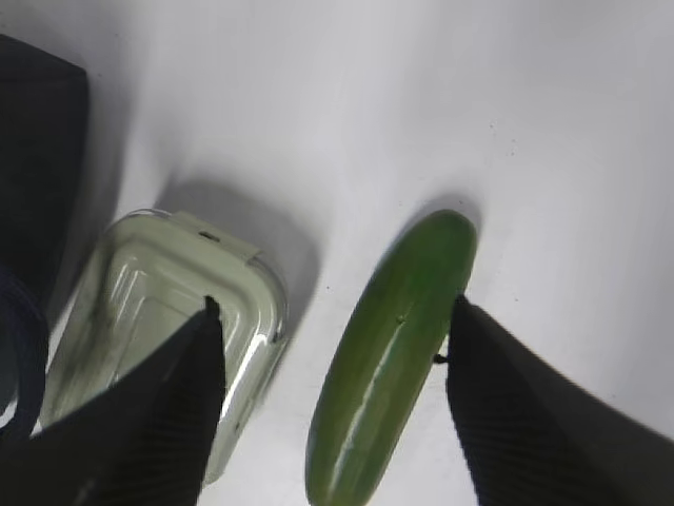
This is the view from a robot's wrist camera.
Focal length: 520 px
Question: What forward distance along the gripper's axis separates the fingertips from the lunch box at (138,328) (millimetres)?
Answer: It's 119 millimetres.

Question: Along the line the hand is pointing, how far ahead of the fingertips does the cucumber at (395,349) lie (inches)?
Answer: 4.1 inches forward.

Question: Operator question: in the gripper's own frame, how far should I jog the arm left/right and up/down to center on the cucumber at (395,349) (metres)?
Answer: Aligning the claw with the cucumber at (395,349) in the gripper's frame takes 0.031 metres to the right and 0.082 metres down.

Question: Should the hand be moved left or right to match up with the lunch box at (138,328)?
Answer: left

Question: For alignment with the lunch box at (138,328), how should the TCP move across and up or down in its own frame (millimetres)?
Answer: It's 96 millimetres to the left and 76 millimetres down.

